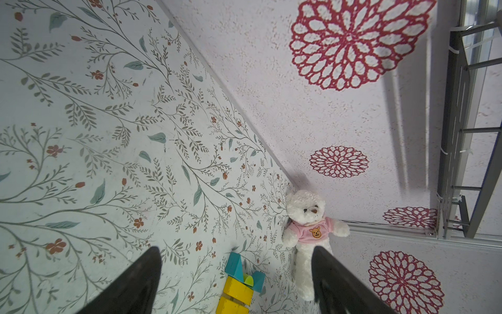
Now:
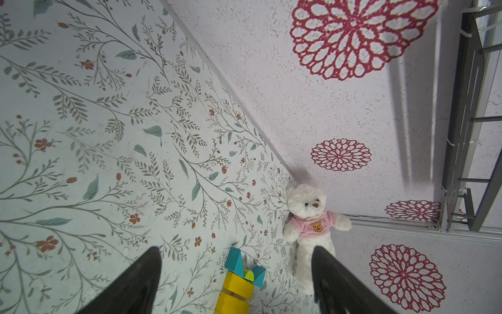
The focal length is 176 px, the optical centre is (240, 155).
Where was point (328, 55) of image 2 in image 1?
[325, 67]
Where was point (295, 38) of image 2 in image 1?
[294, 51]
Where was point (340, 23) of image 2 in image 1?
[337, 38]
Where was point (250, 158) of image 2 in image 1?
[250, 164]
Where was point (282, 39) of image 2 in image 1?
[281, 51]
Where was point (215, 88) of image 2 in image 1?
[216, 97]
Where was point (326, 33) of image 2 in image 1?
[324, 46]
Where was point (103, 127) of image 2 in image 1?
[111, 134]
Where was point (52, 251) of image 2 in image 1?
[60, 253]
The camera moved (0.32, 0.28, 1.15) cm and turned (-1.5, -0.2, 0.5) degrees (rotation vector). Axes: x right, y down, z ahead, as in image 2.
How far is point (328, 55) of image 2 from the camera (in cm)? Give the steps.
Same point in image 1: (325, 67)
Lens distortion: small, but non-square pixels can throw off triangulation
Depth ≈ 35.3 cm
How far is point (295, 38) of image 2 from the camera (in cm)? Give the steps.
Same point in image 1: (294, 51)
Lens distortion: small, but non-square pixels can throw off triangulation
Depth ≈ 34.8 cm
